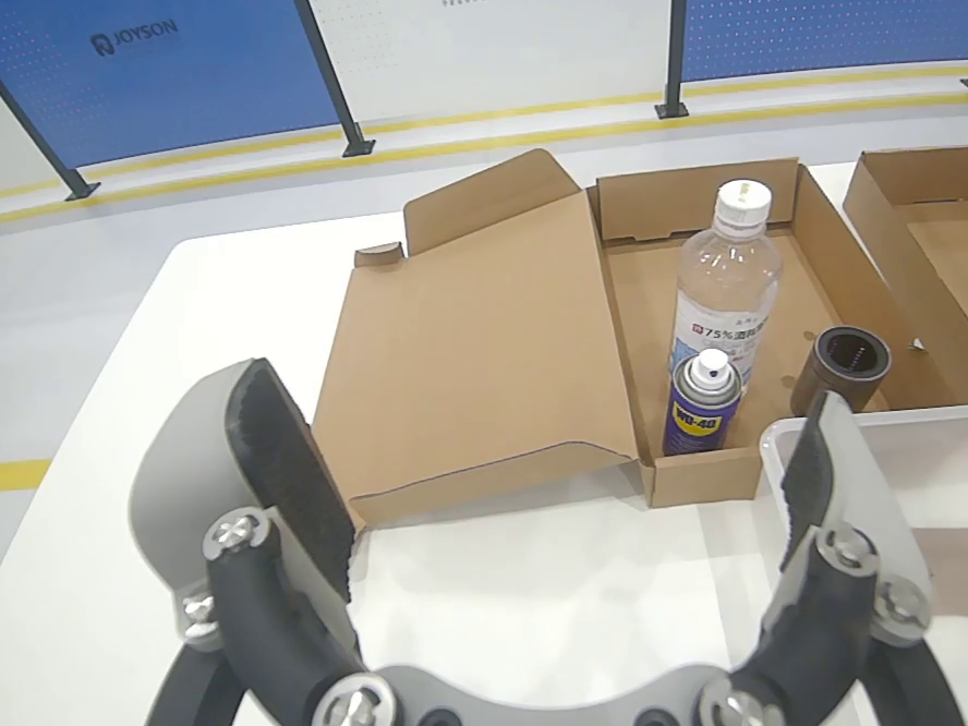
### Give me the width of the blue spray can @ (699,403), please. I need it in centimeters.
4.3 cm

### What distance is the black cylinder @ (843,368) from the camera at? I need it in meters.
0.352 m

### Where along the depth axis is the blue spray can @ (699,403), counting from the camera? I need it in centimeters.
32.1 cm

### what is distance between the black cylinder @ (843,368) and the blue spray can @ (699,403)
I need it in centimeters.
11.4 cm

